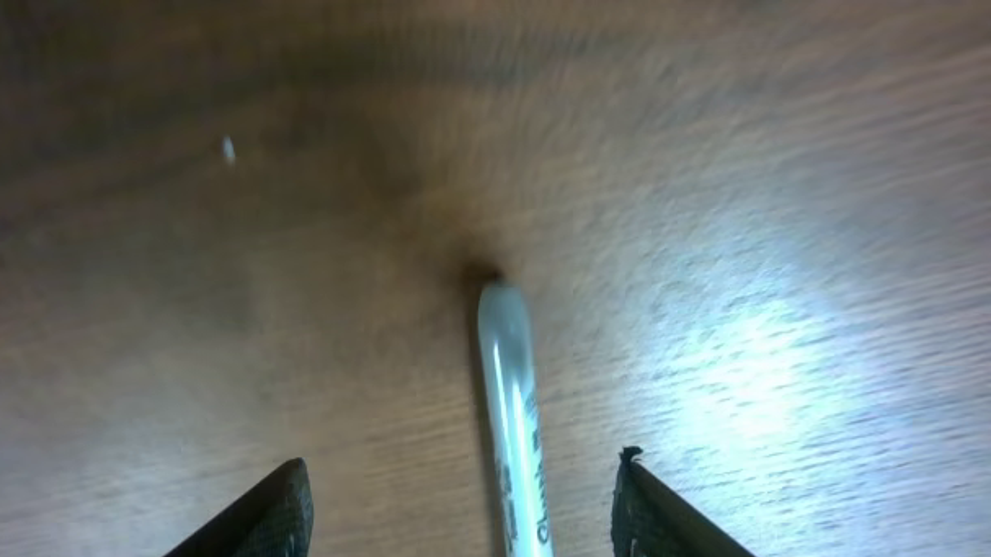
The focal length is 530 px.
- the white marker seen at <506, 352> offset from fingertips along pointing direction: 1.1 in
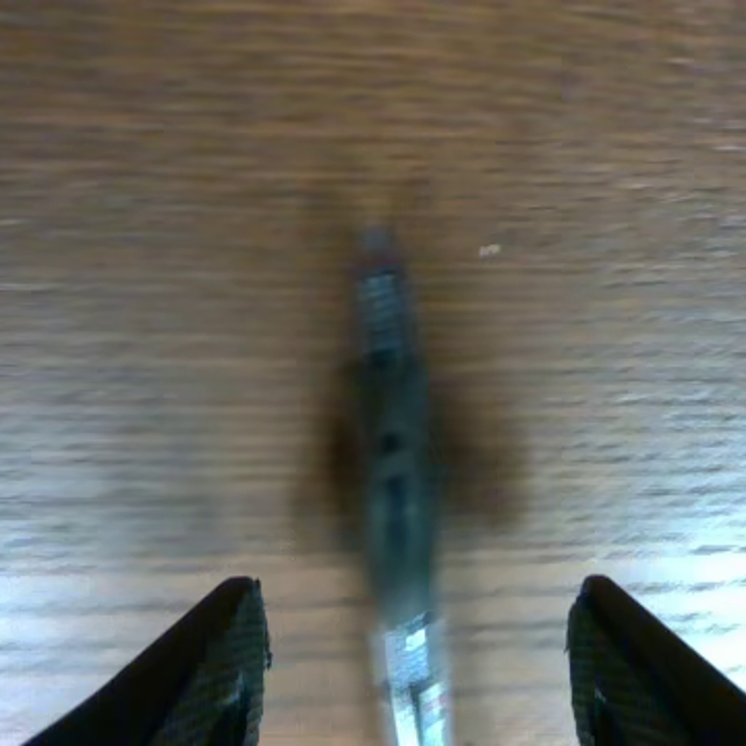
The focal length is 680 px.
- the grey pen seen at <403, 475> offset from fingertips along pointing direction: 0.4 in
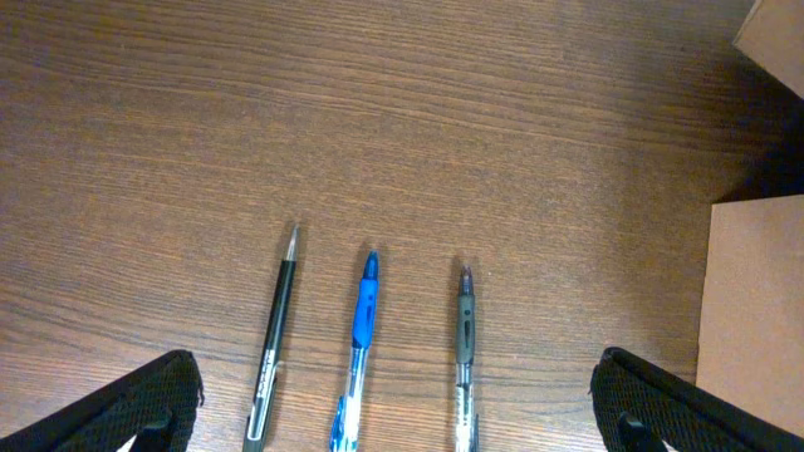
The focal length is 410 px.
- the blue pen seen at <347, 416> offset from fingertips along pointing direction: 3.8 in
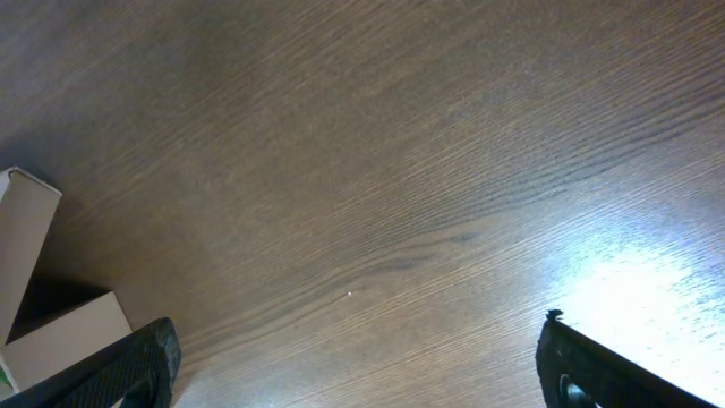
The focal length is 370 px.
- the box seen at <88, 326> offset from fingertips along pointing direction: 6.9 in
